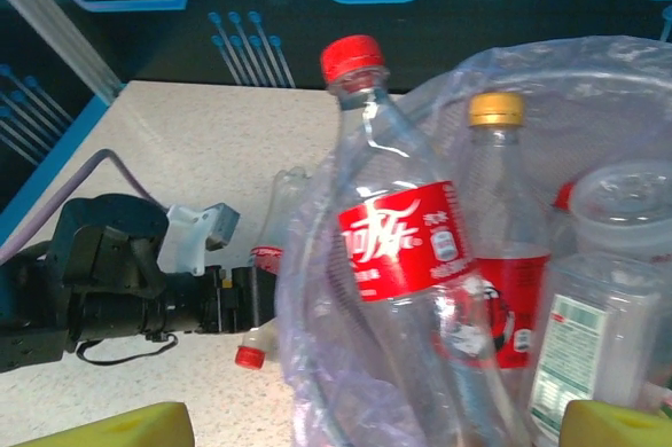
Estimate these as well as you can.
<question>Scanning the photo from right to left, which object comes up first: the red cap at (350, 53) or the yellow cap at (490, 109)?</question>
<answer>the yellow cap</answer>
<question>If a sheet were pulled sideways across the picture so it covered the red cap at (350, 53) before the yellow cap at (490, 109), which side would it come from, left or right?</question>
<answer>left</answer>
